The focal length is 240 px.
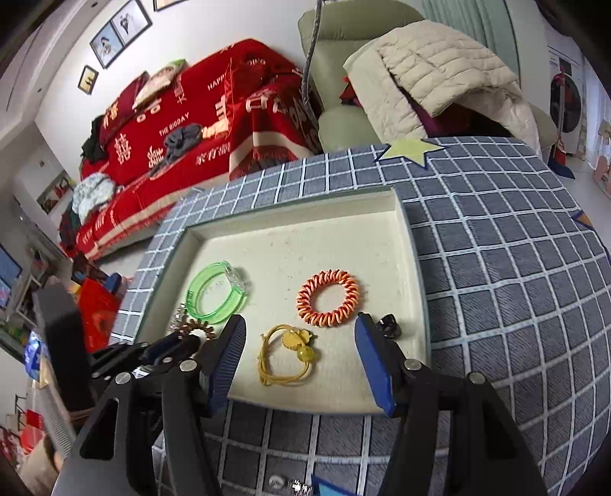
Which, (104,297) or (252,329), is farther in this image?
(104,297)

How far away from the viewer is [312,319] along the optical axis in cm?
19.1

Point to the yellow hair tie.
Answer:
(286, 356)

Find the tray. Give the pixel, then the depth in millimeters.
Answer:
[416,289], 167 millimeters

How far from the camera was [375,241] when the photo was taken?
0.234 meters

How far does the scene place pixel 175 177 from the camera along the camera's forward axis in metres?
1.031

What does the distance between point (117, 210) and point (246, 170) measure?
1.100 metres

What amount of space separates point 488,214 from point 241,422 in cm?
33.1

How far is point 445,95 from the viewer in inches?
13.54

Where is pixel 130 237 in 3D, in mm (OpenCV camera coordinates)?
(-1238, -171, 1395)

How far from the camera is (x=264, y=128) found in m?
0.768

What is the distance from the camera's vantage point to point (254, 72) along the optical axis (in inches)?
34.00

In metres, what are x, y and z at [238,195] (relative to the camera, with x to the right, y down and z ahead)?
(-0.107, -0.114, 0.393)

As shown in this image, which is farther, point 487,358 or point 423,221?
point 423,221

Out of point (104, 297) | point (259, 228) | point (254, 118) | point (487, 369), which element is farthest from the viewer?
point (254, 118)

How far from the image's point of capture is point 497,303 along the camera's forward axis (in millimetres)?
147

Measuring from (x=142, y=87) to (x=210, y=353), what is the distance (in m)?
2.126

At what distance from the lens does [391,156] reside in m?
0.319

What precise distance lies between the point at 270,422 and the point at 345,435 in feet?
0.203
